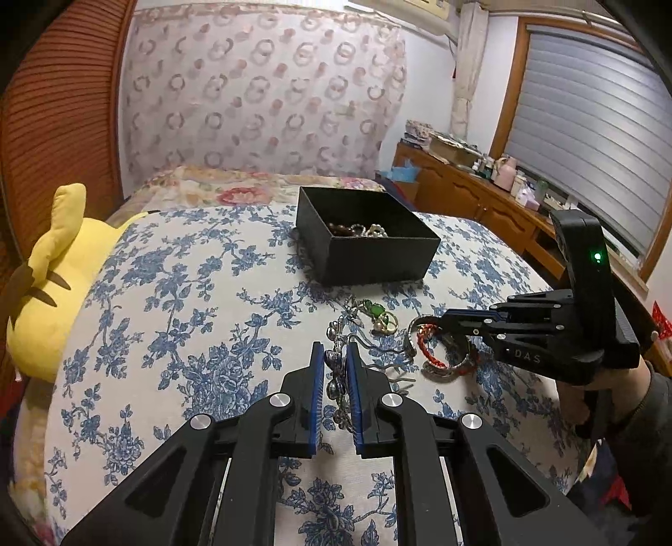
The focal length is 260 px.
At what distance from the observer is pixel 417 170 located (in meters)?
1.879

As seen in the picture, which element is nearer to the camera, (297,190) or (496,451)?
(496,451)

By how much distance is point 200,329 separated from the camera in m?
0.186

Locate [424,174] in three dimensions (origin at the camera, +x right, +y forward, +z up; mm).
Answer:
(708, 1825, 883)

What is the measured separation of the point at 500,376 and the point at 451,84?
2.676 metres

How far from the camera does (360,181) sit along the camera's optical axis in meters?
1.476

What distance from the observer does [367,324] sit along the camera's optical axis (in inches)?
8.83

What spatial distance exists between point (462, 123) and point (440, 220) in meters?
1.959

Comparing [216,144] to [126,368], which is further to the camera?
[216,144]

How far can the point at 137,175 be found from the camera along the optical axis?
1521mm

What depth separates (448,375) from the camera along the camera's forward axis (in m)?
0.194

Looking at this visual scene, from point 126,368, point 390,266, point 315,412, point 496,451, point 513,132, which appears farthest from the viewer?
point 513,132

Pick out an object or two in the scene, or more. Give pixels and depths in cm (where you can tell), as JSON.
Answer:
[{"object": "black open box", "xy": [366, 244], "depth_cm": 23.0}, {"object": "wooden dresser", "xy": [475, 198], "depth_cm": 141.6}, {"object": "yellow plush toy", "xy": [55, 286]}, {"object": "silver cuff bangle", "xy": [411, 341]}, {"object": "silver hair comb", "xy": [336, 378]}, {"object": "patterned quilt", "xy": [242, 192], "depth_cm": 109.7}]

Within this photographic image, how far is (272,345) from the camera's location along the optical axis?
0.624 feet

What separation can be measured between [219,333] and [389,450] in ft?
0.540

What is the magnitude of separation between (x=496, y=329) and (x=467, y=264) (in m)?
0.209

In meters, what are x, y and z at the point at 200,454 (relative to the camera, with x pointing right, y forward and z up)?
(-0.034, 0.048, -0.043)

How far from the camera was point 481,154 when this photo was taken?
157.8 cm
